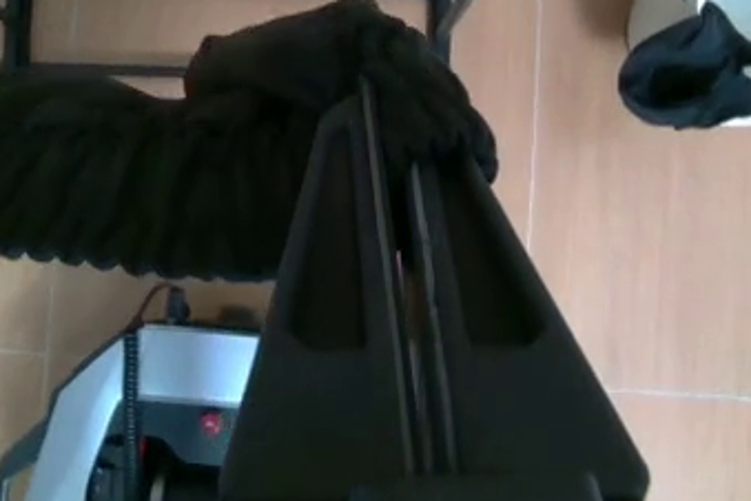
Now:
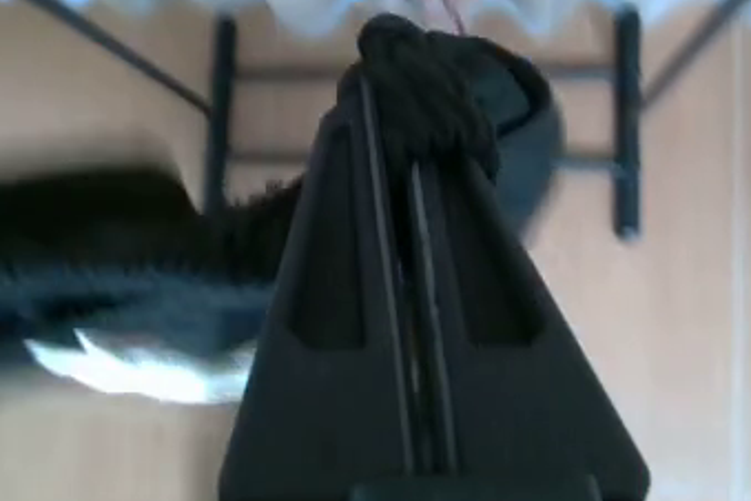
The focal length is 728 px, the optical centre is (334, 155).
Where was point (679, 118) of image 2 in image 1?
[484, 33]
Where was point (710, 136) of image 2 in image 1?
[513, 53]
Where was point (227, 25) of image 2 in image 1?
out of view
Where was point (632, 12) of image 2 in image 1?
out of view
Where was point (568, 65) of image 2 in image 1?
out of view
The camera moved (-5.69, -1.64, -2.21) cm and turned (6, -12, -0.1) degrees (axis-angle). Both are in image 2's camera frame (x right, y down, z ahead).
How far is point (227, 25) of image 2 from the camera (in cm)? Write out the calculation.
Match in image 1: out of view, so can't triangulate
Depth by eye ~ 147.2 cm
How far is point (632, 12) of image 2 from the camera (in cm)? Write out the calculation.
Match in image 1: out of view, so can't triangulate
Depth by eye ~ 128.3 cm
